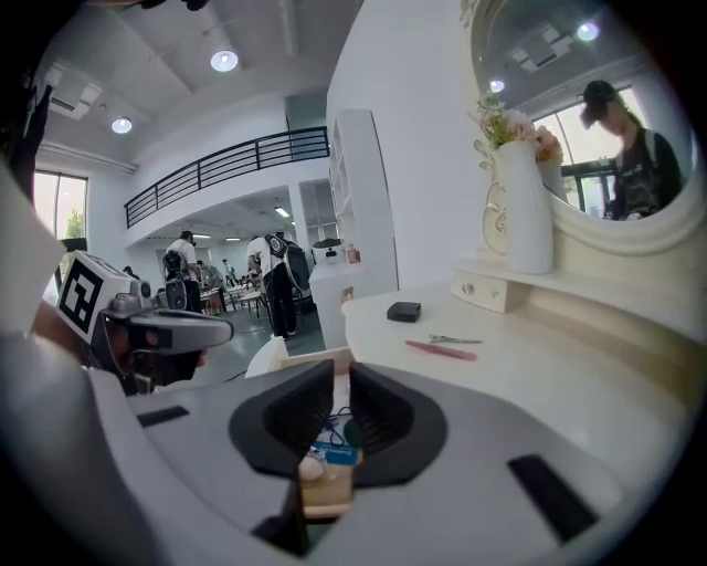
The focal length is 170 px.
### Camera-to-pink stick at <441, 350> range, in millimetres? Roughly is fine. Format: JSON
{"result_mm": 223}

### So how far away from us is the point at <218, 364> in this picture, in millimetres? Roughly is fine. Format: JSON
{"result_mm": 1501}

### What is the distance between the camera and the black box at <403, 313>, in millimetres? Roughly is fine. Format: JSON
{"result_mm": 335}

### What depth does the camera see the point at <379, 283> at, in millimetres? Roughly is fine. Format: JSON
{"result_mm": 1140}

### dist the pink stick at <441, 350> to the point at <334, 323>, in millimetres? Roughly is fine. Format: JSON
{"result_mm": 972}

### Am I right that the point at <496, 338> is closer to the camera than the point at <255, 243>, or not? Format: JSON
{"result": true}

